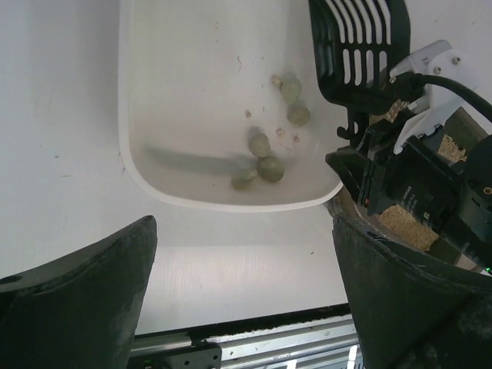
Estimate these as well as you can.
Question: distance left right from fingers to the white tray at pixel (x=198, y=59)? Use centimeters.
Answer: left by 5.6 centimeters

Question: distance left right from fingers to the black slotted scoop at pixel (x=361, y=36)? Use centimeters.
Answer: right by 10.5 centimeters

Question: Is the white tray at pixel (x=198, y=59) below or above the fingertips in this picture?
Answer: above

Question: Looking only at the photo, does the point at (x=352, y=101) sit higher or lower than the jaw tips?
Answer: higher

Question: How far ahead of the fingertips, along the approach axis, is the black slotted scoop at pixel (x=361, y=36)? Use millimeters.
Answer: approximately 191 millimeters

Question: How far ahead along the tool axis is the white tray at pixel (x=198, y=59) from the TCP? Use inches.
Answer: approximately 10.3 inches

